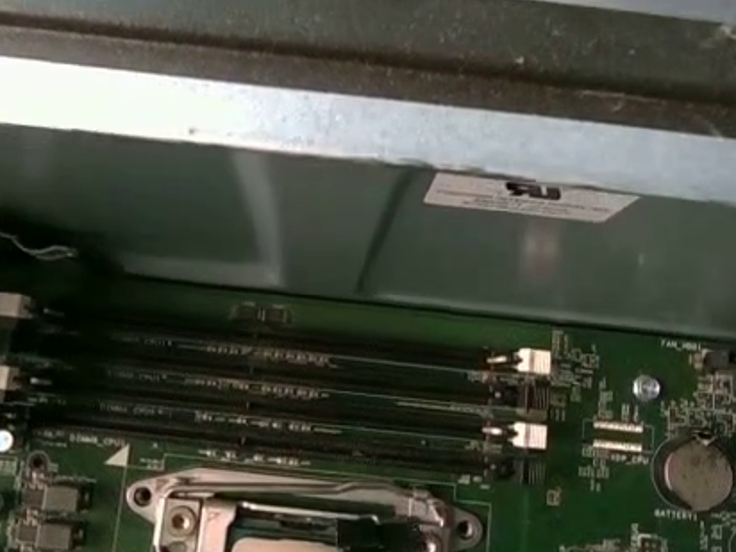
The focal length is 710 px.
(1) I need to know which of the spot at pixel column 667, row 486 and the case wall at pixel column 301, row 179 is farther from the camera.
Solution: The spot at pixel column 667, row 486 is deeper.
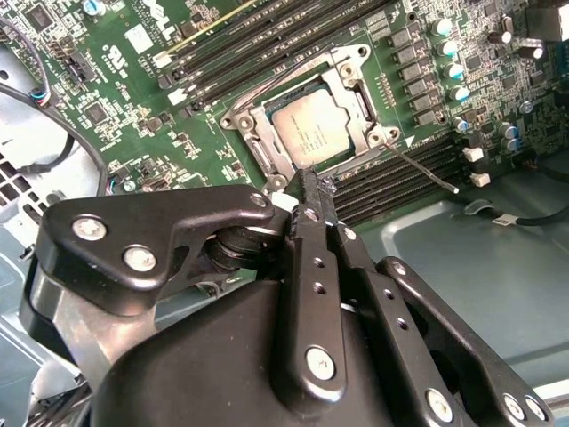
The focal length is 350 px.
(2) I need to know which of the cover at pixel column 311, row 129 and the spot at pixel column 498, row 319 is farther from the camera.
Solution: The cover at pixel column 311, row 129 is deeper.
